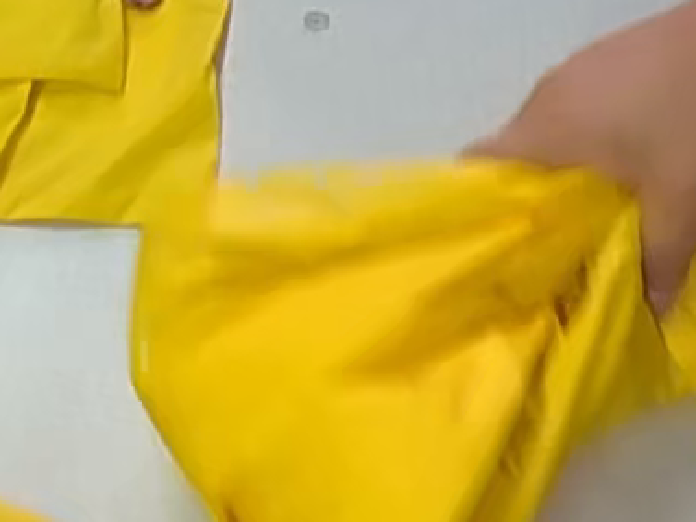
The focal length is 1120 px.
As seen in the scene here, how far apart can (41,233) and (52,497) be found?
0.128 meters

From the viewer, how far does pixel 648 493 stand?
0.502 meters

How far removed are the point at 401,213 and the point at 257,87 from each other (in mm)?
222

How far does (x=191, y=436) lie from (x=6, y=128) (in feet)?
0.841

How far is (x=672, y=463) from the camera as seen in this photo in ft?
1.669

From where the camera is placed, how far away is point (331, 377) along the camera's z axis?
0.362 meters

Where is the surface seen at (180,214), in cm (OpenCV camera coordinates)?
(-6.4, -1.8, 42.1)

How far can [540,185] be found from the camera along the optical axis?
42.3 cm

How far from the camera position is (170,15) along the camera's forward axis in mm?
610

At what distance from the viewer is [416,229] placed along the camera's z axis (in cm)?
41.3

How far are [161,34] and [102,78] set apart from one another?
0.139 feet

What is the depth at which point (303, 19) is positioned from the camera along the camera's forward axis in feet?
2.048

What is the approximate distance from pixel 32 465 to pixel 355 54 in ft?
0.944

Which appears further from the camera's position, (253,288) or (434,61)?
(434,61)

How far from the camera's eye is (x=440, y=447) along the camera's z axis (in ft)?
1.132

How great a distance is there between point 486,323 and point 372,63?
0.909 ft

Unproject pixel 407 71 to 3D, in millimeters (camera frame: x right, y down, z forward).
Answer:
(33, -109, 642)

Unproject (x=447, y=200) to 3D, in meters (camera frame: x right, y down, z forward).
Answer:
(0.036, -0.023, 0.420)

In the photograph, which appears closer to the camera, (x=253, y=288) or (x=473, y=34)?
(x=253, y=288)

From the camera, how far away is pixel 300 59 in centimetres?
62.2
